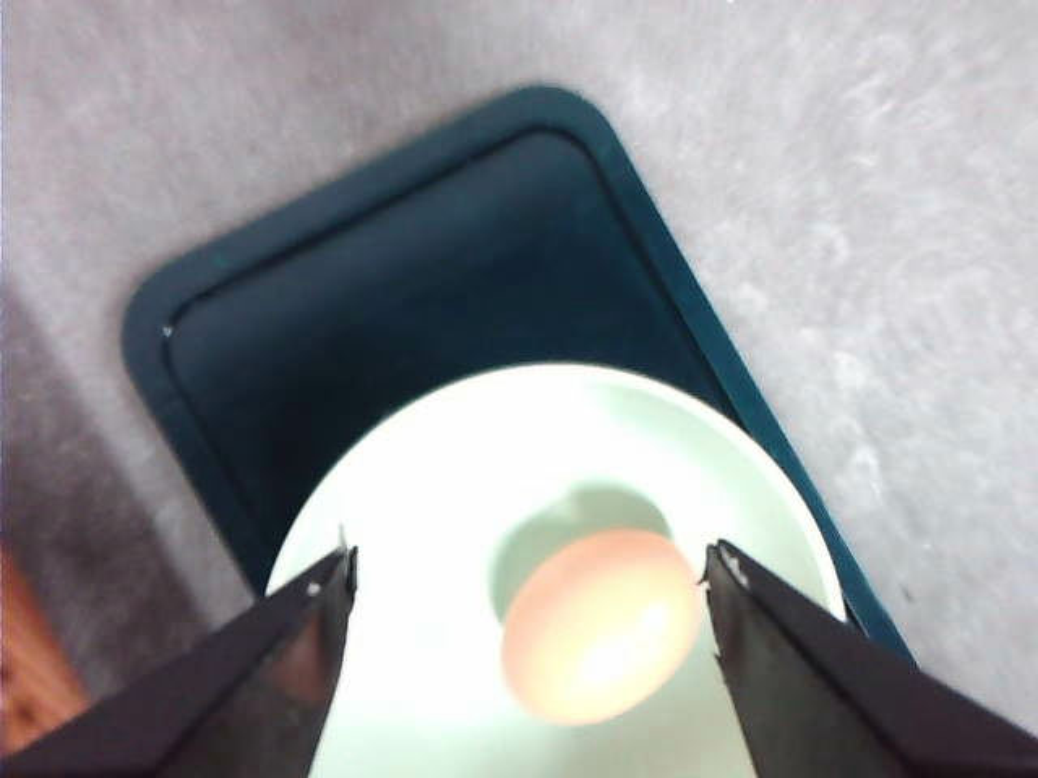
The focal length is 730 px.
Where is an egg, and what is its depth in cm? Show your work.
Location: (604, 623)
Edges: (504, 674), (694, 579)
Span in the image = √((694 − 504)² + (674 − 579)²) = 212 px
Physical span ≈ 5.9 cm
Distance = focal length × physical span / span in the image = 730 × 5.9 / 212 = 20.3 cm
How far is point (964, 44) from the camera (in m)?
0.250
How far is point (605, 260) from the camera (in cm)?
23.3
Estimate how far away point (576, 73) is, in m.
0.238
